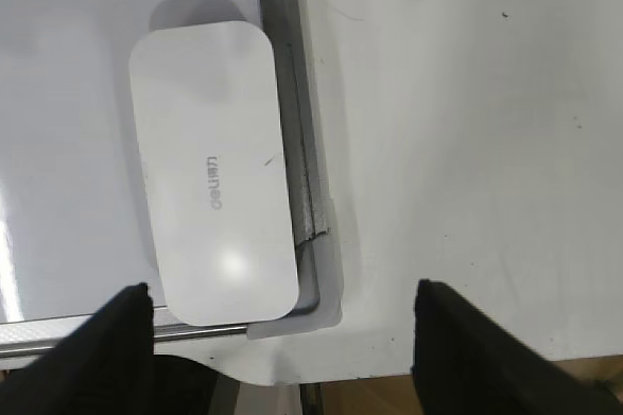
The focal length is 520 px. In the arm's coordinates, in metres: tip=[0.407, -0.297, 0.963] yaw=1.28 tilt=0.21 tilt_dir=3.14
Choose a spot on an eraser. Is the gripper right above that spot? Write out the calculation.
Eraser: at (214, 214)
Spot straight below the gripper: (291, 212)
Gap right in the image ~ -0.033 m
Gap up in the image ~ -0.001 m
Image right, in the arm's axes = (cos(yaw), sin(yaw)) = (cos(1.28), sin(1.28)) = (0.287, 0.958)
Image up, in the arm's axes = (-sin(yaw), cos(yaw)) = (-0.958, 0.287)
Move = gap right * image right + gap up * image up = -0.033 * (0.287, 0.958) + (-0.001) * (-0.958, 0.287) = (-0.009, -0.032) m
Target = tip + move = (0.407, -0.297) + (-0.009, -0.032) = (0.398, -0.329) m
Length of the move = sqrt((-0.009)**2 + (-0.032)**2) = 0.033 m
Lined up (within 0.02 m)? 0.033 >= 0.02, so no
